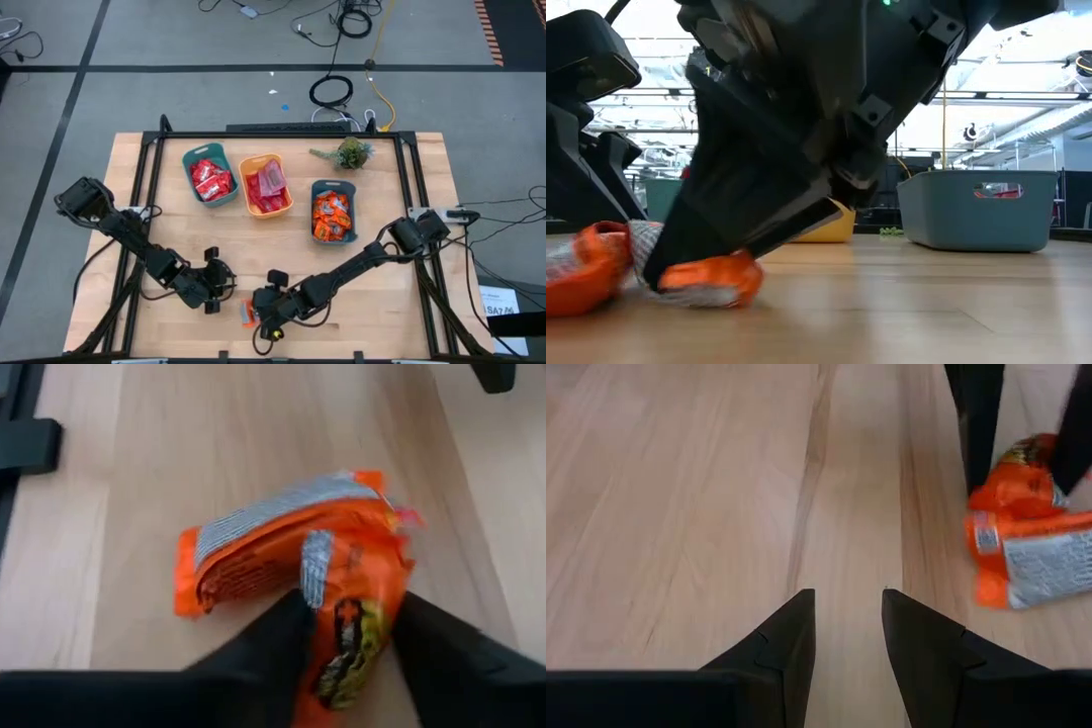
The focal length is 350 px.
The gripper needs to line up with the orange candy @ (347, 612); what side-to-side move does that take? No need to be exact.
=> Left 3mm
